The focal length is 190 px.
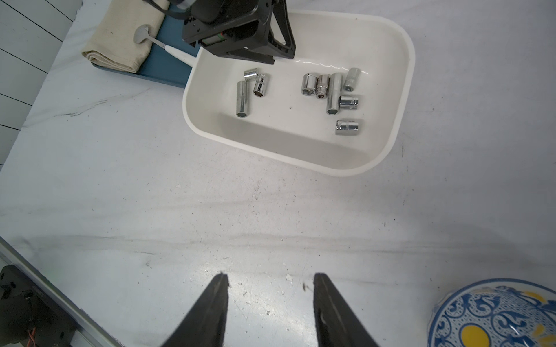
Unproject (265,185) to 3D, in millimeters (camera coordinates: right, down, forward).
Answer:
(-8, 15, 270)

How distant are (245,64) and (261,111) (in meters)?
0.083

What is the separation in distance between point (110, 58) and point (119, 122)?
109 millimetres

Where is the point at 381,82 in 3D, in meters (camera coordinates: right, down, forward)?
(0.142, -0.110, 0.251)

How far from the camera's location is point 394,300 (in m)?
0.212

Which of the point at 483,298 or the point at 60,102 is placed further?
the point at 60,102

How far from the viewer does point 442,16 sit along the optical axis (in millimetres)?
256

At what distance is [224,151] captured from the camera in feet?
0.966

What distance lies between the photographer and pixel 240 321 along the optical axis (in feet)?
0.804

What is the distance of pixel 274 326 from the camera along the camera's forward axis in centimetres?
23.5

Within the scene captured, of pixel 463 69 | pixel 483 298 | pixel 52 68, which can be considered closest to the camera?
pixel 483 298

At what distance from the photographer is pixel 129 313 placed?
0.284 metres

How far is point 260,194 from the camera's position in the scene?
26.9cm

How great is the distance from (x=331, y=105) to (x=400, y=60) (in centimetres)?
8.2

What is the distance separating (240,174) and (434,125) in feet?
0.830

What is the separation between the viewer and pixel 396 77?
0.220 m

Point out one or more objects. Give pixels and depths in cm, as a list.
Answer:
- desktop [150, 186]: 31.4 cm
- patterned plate [494, 315]: 18.3 cm
- blue tray [163, 64]: 35.6 cm

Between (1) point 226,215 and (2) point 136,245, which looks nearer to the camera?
(1) point 226,215
